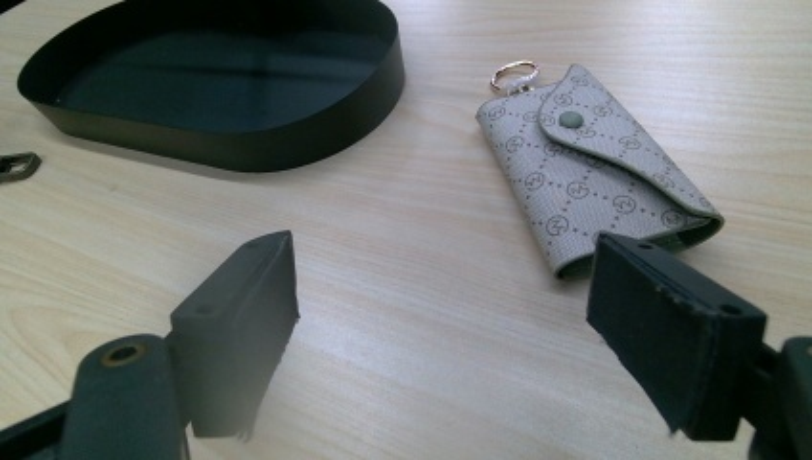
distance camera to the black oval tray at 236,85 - 29.5 cm
